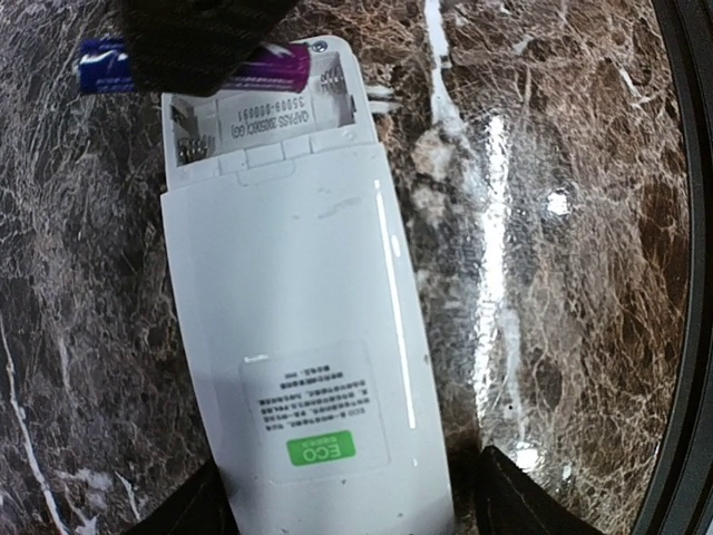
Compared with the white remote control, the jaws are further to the right in the image.
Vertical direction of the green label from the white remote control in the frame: down
